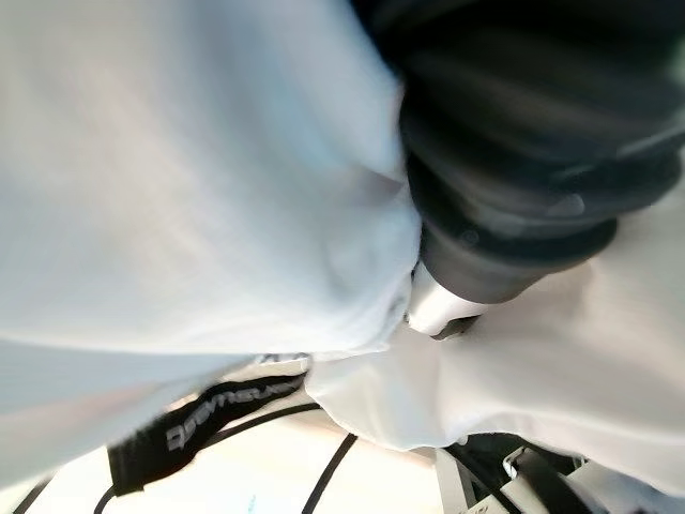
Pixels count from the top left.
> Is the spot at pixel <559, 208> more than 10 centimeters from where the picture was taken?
Nope
